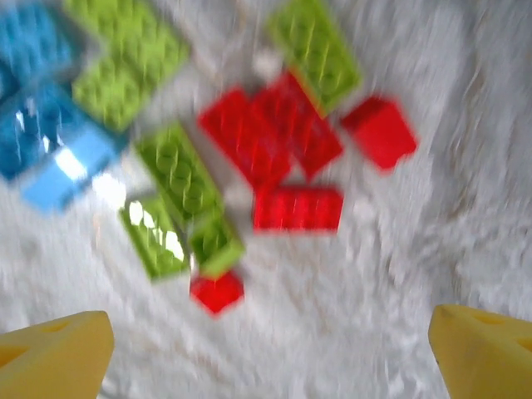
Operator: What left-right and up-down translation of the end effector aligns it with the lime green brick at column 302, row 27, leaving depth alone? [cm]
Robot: 1.9 cm right and 8.3 cm up.
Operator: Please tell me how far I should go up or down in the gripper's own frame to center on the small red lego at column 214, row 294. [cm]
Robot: 10.3 cm down.
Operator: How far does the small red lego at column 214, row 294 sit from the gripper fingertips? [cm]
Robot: Roughly 16.9 cm.
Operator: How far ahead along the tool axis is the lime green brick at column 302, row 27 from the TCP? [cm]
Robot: Roughly 13.8 cm.
